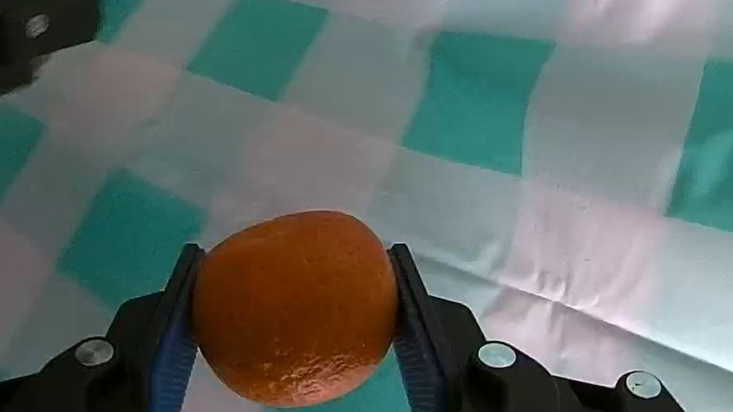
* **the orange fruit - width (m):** 0.041
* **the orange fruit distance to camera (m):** 0.091
